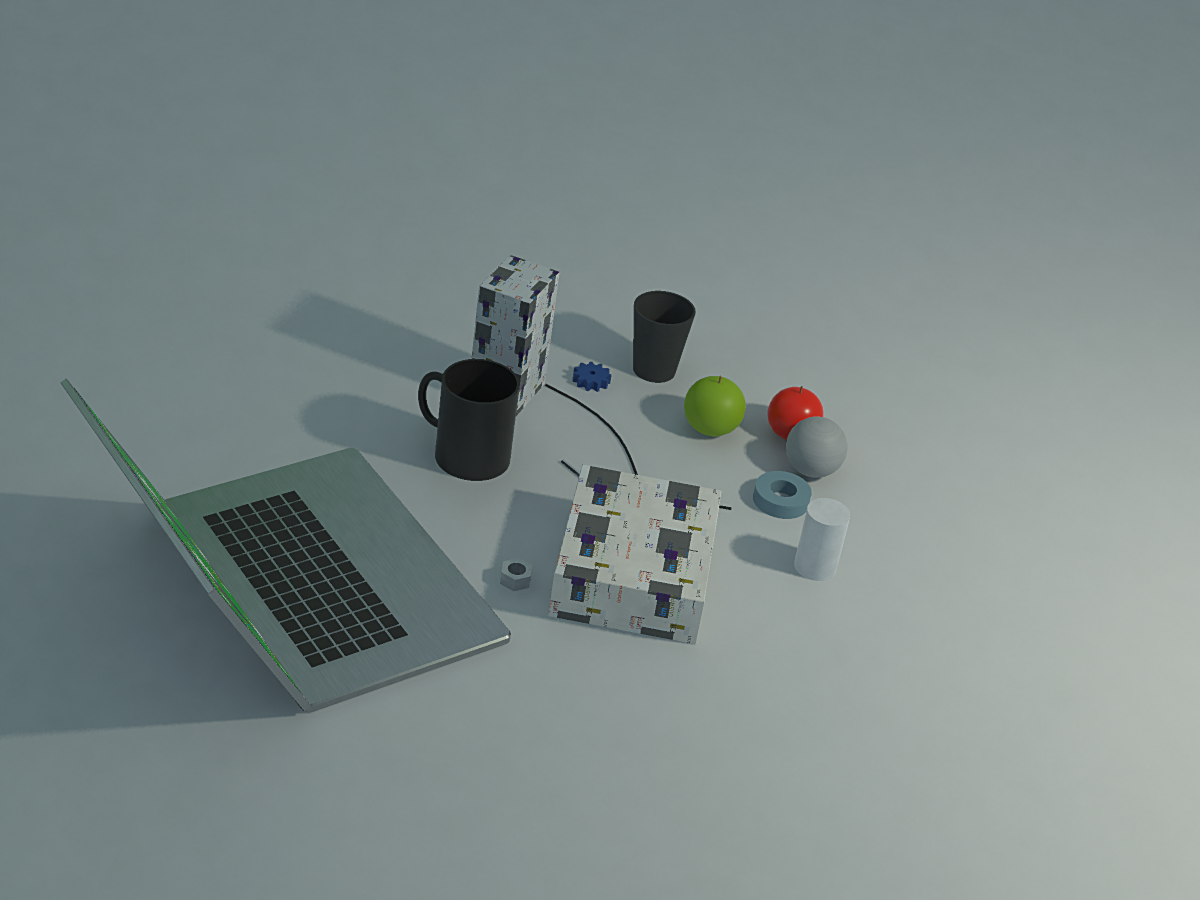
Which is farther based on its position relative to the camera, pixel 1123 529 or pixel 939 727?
pixel 1123 529

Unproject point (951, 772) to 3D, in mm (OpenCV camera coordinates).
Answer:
(358, 329, 2010)

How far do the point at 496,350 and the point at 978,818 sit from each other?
80.3 cm

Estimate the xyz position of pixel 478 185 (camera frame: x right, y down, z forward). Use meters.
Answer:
(-0.175, -0.381, 2.838)

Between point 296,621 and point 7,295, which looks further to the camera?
point 7,295

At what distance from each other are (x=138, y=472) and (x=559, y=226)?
925 millimetres

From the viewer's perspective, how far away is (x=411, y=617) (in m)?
2.077

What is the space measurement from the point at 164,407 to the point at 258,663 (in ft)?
1.474

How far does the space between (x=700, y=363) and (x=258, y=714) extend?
841 mm

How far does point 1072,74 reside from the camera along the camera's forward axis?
133.57 inches

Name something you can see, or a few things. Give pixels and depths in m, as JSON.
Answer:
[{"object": "box", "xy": [636, 554], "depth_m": 2.126}]

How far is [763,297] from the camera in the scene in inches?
105.99

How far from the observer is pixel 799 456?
2341 mm

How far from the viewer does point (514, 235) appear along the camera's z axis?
274.0cm

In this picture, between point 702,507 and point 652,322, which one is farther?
point 652,322

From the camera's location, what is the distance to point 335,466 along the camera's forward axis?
7.425ft

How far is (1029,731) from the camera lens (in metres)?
2.073

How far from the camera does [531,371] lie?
2.397 metres
